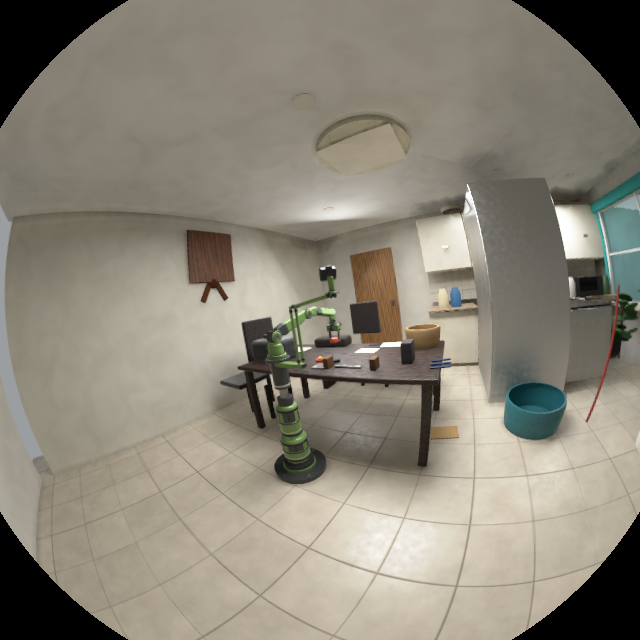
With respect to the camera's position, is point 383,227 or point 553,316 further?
point 383,227

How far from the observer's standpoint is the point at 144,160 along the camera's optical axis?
1.130 m

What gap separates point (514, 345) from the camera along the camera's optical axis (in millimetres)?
1610

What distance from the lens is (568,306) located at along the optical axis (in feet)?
3.971

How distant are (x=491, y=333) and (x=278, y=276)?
3.415 metres

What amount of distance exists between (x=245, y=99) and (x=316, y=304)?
13.722 ft

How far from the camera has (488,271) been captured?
1.685 m

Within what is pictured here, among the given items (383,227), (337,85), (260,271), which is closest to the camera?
(337,85)

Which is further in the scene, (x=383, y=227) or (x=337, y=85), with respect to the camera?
(x=383, y=227)

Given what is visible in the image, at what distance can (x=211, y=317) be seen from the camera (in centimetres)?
279.8

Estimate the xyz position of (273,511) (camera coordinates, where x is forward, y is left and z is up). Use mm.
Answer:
(1060, 300, -1237)

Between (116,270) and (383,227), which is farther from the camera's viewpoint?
(383,227)

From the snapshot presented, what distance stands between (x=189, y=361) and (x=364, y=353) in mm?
2106

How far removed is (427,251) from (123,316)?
13.997 ft

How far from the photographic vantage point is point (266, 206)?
2793mm

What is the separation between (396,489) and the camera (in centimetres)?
112.9

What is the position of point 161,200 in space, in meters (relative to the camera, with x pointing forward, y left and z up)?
(1.847, 1.794, 1.353)

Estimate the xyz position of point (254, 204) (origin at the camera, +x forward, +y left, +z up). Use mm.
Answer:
(2653, 877, 1547)

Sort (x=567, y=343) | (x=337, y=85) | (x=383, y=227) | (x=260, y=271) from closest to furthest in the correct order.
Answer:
1. (x=337, y=85)
2. (x=567, y=343)
3. (x=260, y=271)
4. (x=383, y=227)

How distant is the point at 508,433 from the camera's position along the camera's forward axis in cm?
124.7

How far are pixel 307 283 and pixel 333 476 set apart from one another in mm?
3853

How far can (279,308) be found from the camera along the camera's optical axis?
155.18 inches

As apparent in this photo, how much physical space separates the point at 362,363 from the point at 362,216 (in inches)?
117.93
